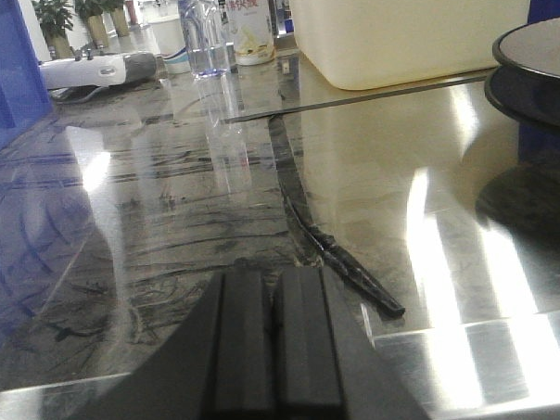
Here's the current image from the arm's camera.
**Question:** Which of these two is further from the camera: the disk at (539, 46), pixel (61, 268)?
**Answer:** disk at (539, 46)

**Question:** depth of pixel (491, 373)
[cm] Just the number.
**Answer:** 18

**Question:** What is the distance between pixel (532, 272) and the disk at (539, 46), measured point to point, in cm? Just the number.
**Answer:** 19

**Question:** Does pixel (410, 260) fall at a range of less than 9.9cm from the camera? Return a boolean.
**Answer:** false

